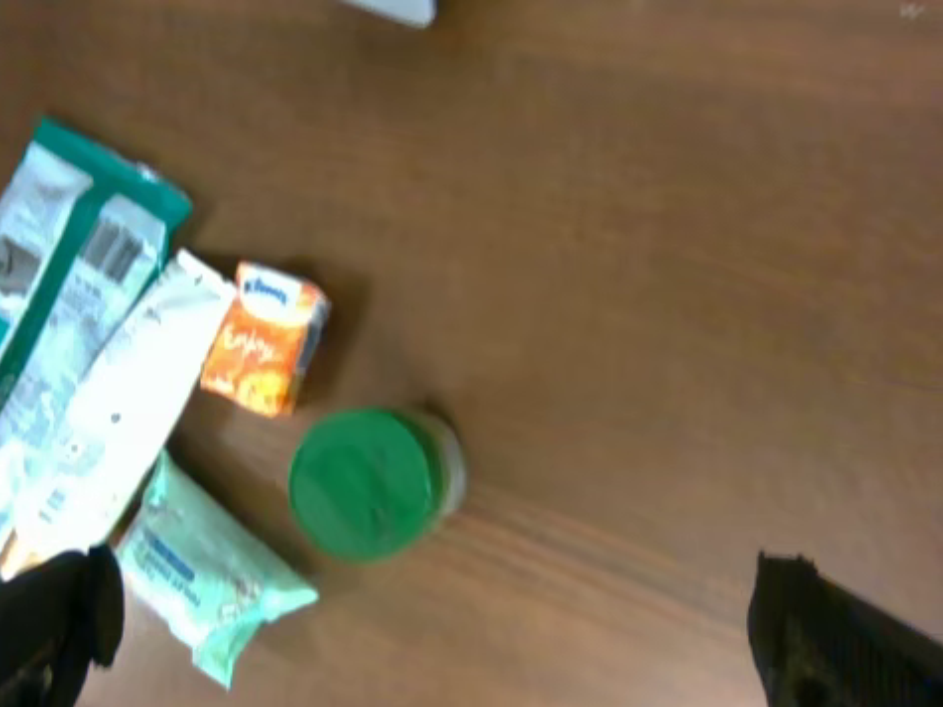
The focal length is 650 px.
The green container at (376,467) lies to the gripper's left.
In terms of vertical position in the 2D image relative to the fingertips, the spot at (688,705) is further down.
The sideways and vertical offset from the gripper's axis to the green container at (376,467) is 1.8 cm to the left and 8.7 cm down.
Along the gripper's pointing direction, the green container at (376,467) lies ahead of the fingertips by 15.9 cm.
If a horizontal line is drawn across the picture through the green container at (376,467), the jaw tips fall below it.
